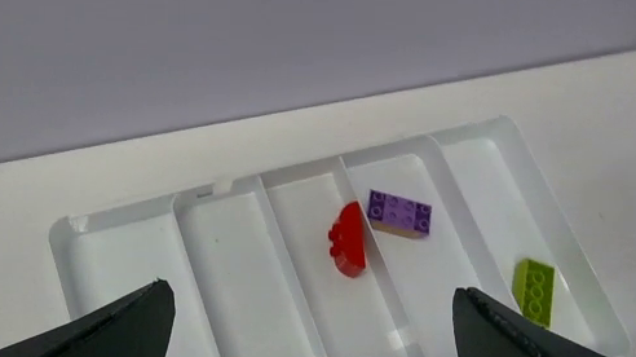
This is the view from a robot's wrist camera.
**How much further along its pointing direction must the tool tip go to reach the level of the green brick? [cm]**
Estimated 19.7 cm.

